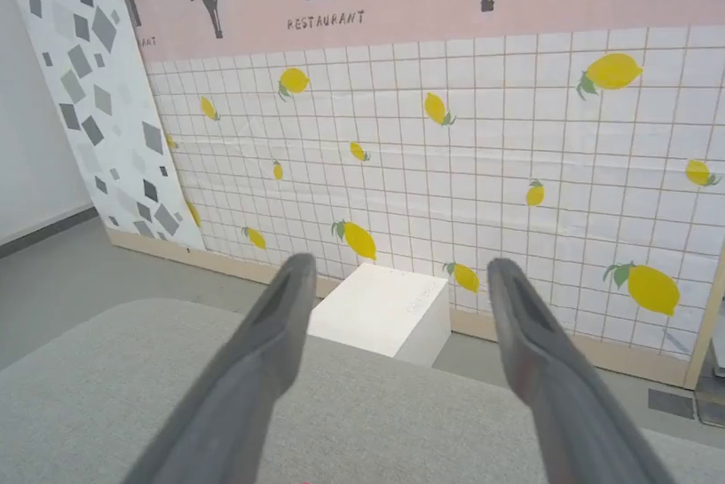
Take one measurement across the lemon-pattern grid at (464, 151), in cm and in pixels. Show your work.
True span ≈ 52.9 cm
Opposite edges: (460, 39), (470, 310)
Apparent span = √((470 - 460)² + (310 - 39)²) = 271 px
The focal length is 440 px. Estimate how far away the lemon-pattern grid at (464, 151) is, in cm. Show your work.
Depth = focal length · true span / apparent span = 440 · 52.9 / 271 = 85.9 cm
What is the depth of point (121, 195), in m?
1.396
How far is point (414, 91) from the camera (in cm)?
78.3
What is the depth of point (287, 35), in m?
0.852
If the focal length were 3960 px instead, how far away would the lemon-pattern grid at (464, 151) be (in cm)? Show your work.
Depth = focal length · true span / apparent span = 3960 · 52.9 / 271 = 773.0 cm
